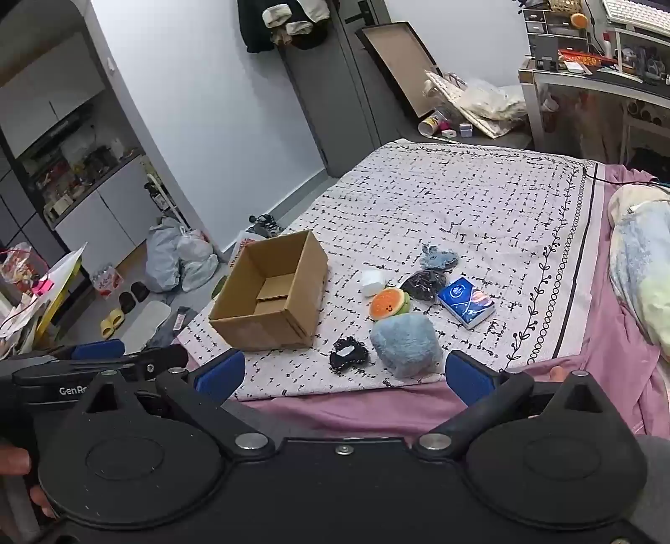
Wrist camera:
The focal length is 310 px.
**For the surface at 96,197 and the surface at 192,413, whose distance to the camera is larger?**
The surface at 96,197 is the more distant one.

**At what distance from the camera does the surface at 106,217 appear?**
Around 1956 mm.

**quick check: the surface at 106,268 or the surface at 282,399 closer to cam?**
The nearer one is the surface at 282,399.

**Does the surface at 360,314 fall at a range of less than 1000 mm from the camera? Answer yes or no.**
yes

